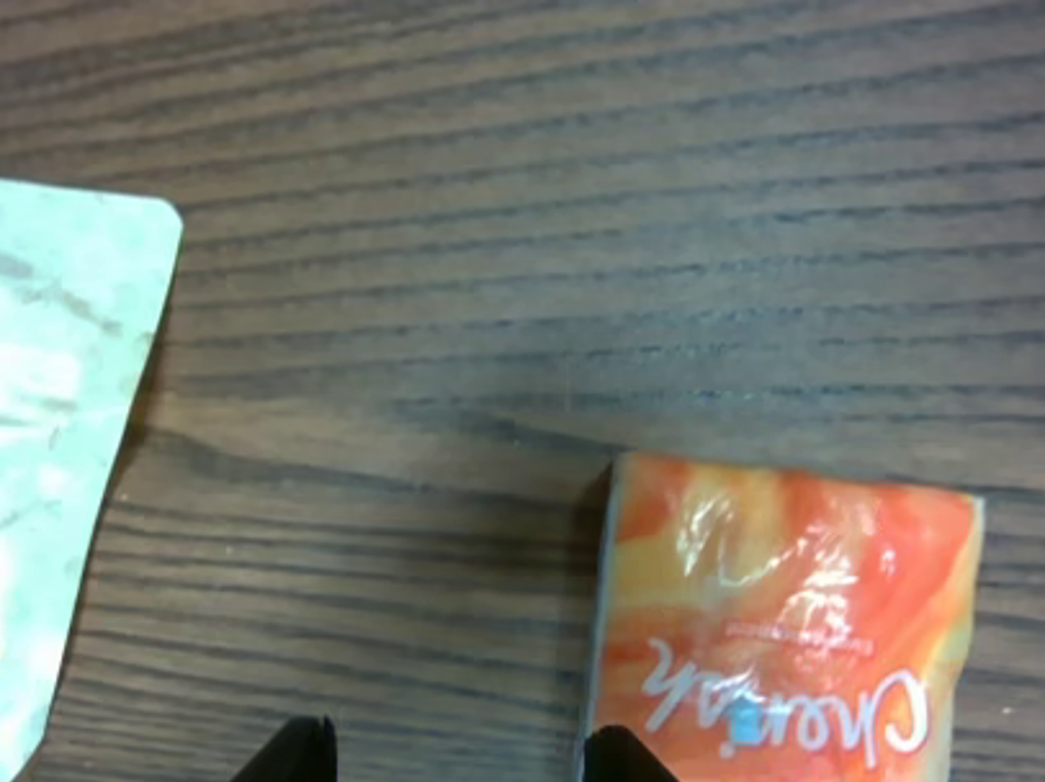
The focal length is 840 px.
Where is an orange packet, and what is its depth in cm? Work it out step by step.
Location: (791, 577)
Edge pixels: (594, 671), (952, 714)
Apparent span = √((952 − 594)² + (714 − 671)²) = 361 px
Actual span ≈ 5.2 cm
Distance = focal length × actual span ÷ apparent span = 840 × 5.2 ÷ 361 = 12.1 cm
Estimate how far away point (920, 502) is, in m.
0.118
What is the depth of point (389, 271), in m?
0.156
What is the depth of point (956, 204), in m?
0.143
